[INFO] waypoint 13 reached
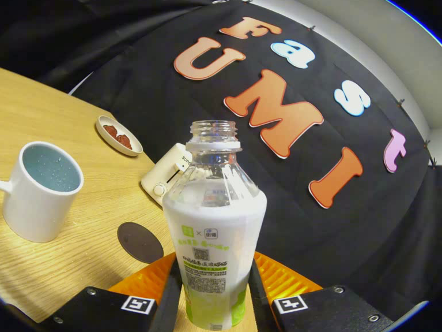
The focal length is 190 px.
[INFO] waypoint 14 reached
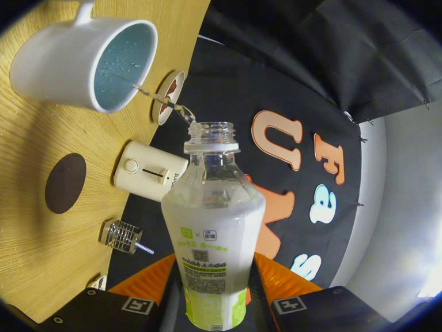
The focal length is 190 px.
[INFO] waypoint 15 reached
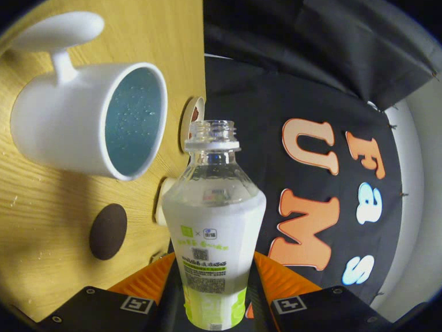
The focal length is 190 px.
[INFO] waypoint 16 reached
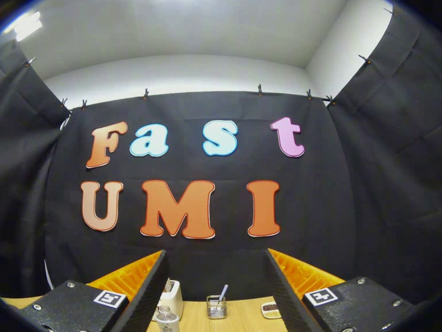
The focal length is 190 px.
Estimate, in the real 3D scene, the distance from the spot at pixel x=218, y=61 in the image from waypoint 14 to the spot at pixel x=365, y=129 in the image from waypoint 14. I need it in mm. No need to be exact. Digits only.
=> 1227
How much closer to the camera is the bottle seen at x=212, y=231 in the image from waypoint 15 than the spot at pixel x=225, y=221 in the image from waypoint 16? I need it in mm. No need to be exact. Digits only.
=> 679
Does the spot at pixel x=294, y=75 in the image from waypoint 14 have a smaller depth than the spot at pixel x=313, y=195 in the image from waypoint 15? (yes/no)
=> No
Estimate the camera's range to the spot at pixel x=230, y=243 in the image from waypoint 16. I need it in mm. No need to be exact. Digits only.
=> 722
